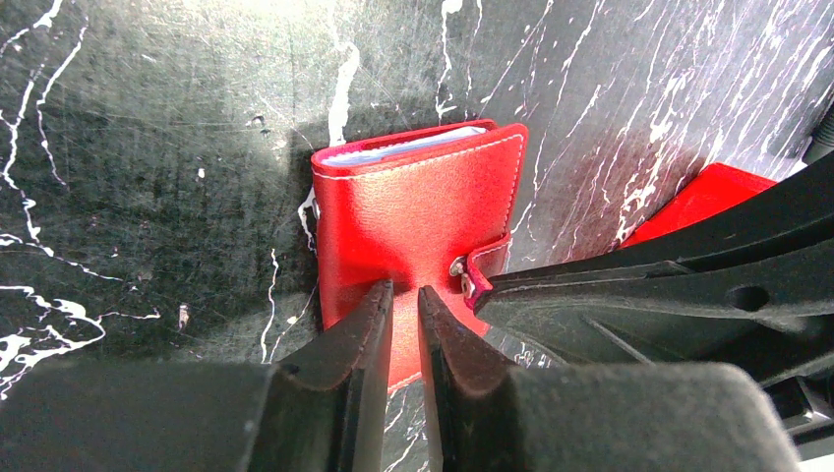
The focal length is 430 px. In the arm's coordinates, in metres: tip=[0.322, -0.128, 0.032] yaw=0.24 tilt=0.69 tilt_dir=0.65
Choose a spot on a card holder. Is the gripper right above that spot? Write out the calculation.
Card holder: pixel (415, 206)
Where the gripper would land: (401, 289)
Offset right in the picture ≈ 0.005 m
Offset up in the picture ≈ 0.033 m
Picture right, in the arm's axes = (cos(yaw), sin(yaw)) = (cos(0.24), sin(0.24)) = (0.971, 0.238)
Picture up, in the arm's axes = (-sin(yaw), cos(yaw)) = (-0.238, 0.971)
Move = offset right × picture right + offset up × picture up = 0.005 × (0.971, 0.238) + 0.033 × (-0.238, 0.971) = (-0.003, 0.033) m
Target = tip + move = (0.322, -0.128) + (-0.003, 0.033) = (0.319, -0.095) m
Distance to move = √((-0.003)² + 0.033²) = 0.033 m
Lined up (within 0.02 m)? 0.033 ≥ 0.02, so no
